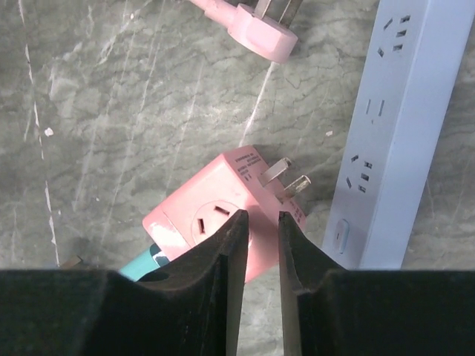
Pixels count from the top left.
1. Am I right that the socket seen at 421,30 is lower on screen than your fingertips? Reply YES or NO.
NO.
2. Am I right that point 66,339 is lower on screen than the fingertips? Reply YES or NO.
YES.
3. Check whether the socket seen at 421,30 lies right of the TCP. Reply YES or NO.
YES
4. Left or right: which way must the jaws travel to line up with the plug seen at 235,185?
From what I can see, left.
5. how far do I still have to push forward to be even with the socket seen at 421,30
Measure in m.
Estimated 0.055 m.
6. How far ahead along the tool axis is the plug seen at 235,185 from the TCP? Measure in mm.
14 mm.
